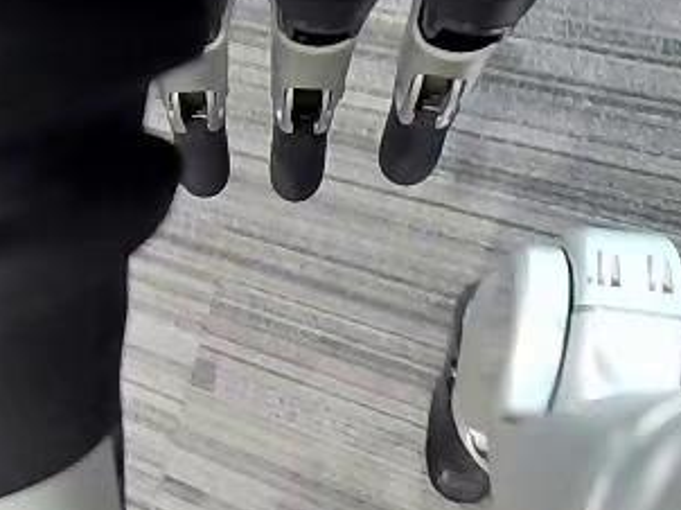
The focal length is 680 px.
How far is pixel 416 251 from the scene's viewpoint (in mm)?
614

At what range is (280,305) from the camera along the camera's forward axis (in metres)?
0.644

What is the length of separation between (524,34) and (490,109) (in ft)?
0.218

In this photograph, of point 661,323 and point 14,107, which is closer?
point 14,107

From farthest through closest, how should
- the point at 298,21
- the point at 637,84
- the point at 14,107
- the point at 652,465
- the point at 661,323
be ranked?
the point at 637,84, the point at 661,323, the point at 298,21, the point at 652,465, the point at 14,107

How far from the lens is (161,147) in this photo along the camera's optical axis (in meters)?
0.061

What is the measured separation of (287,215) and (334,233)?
0.163 ft

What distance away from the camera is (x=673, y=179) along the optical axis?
22.48 inches

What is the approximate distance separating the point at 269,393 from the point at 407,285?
0.167m

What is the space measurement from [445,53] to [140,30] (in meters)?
0.112

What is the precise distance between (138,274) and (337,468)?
0.905ft

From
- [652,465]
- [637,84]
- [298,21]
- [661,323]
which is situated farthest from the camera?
[637,84]

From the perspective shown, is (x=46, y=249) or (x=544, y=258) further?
(x=544, y=258)

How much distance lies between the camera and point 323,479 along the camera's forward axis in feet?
2.066

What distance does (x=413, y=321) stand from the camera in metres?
0.613

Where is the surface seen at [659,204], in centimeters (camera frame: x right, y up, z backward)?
(25.2, 3.9, -57.2)

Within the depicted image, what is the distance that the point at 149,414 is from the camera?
677 millimetres

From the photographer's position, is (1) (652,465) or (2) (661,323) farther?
(2) (661,323)

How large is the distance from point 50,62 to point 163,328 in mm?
656

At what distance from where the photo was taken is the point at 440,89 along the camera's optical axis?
0.167 m

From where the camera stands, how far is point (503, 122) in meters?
0.602

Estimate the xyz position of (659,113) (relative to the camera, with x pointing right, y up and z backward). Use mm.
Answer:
(252, 111, -575)

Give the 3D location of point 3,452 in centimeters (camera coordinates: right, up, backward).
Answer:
(-3.0, -1.8, -5.8)
